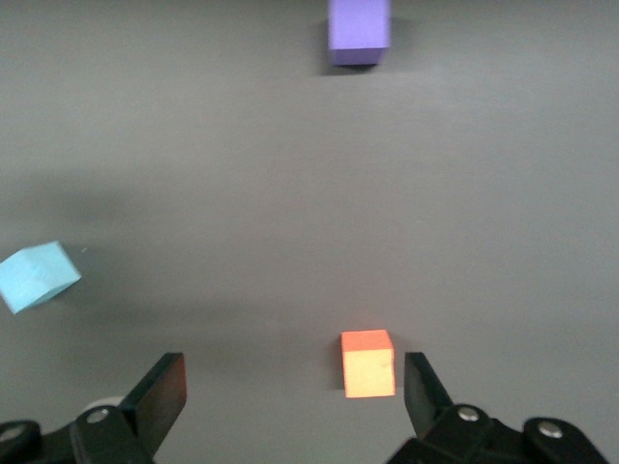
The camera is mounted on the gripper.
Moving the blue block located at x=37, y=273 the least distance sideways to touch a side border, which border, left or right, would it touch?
Left.

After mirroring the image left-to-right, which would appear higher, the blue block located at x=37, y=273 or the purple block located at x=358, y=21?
The purple block.

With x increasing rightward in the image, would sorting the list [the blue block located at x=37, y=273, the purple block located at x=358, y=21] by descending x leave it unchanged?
No.

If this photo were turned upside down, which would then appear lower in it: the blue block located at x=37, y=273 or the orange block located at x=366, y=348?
The blue block.

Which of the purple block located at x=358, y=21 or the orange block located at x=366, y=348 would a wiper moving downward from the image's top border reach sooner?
The purple block.

